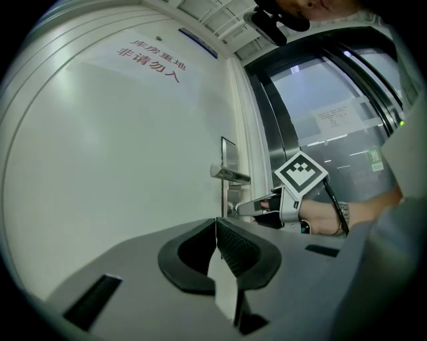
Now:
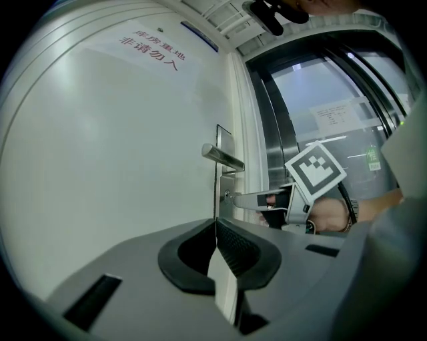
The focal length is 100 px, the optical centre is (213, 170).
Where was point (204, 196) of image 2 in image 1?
[212, 211]
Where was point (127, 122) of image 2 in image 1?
[130, 144]
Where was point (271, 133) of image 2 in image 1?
[273, 135]
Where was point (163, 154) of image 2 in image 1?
[169, 174]
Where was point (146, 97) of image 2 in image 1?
[147, 114]
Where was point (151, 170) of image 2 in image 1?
[159, 192]
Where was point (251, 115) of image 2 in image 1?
[253, 122]
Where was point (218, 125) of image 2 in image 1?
[222, 137]
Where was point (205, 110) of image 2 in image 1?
[208, 122]
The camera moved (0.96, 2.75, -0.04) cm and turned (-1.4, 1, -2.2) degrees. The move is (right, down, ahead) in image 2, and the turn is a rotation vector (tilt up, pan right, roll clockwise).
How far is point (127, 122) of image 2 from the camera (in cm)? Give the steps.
Match in image 1: (130, 144)
Lens distortion: too large to triangulate
Estimated depth ≈ 12.0 cm
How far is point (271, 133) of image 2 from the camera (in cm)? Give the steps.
Match in image 1: (273, 135)
Lens distortion: too large to triangulate
Estimated depth ≈ 58.8 cm
